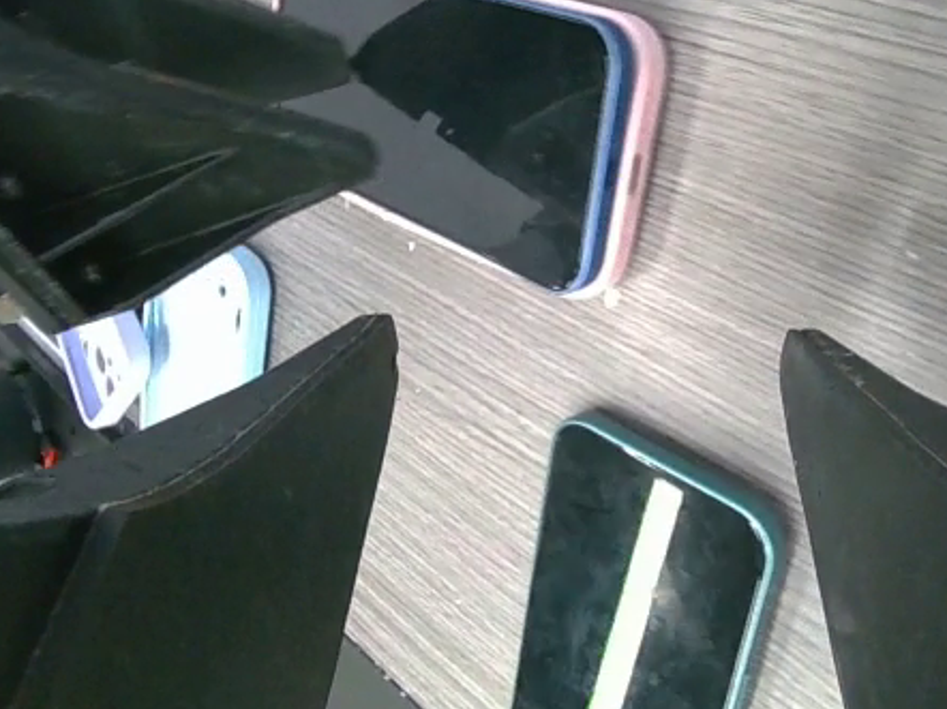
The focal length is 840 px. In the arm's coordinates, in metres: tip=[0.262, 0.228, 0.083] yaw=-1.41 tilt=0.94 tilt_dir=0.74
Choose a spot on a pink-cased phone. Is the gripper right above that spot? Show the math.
Pink-cased phone: at (643, 41)
Spot straight below the gripper: (755, 290)
Offset right in the image ≈ -0.026 m
Offset up in the image ≈ 0.059 m
Image right, in the arm's axes = (cos(yaw), sin(yaw)) = (cos(-1.41), sin(-1.41)) = (0.160, -0.987)
Image up, in the arm's axes = (-sin(yaw), cos(yaw)) = (0.987, 0.160)
Move = offset right * image right + offset up * image up = -0.026 * (0.160, -0.987) + 0.059 * (0.987, 0.160) = (0.054, 0.035) m
Goal = tip + move = (0.262, 0.228) + (0.054, 0.035) = (0.316, 0.263) m
Length of the move = sqrt(0.054^2 + 0.035^2) = 0.064 m
Lined up (within 0.02 m)? 0.064 >= 0.02, so no
